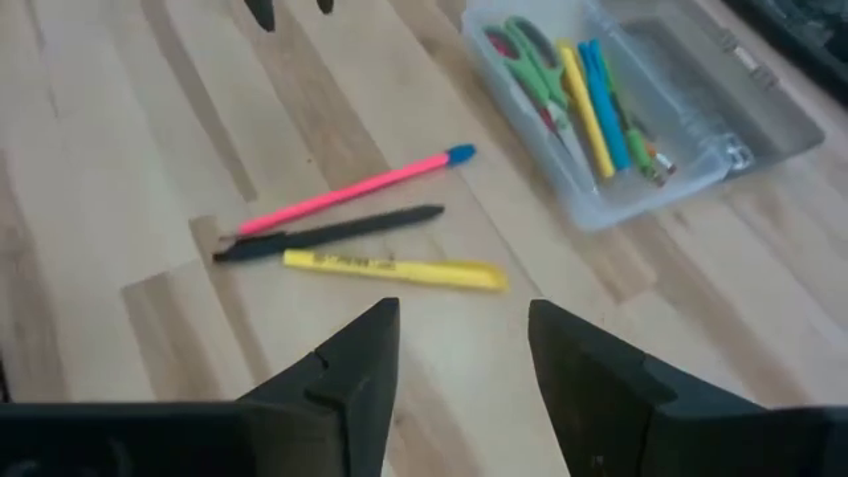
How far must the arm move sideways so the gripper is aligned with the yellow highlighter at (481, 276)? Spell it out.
one inch right
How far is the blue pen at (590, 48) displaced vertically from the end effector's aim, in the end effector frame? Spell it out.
three inches up
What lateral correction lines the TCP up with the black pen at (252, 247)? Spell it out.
four inches left
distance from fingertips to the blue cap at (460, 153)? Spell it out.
nine inches
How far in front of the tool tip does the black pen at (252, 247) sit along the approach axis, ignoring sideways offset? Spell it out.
five inches
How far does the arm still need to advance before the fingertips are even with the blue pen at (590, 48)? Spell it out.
twelve inches
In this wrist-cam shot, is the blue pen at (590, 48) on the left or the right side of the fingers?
right
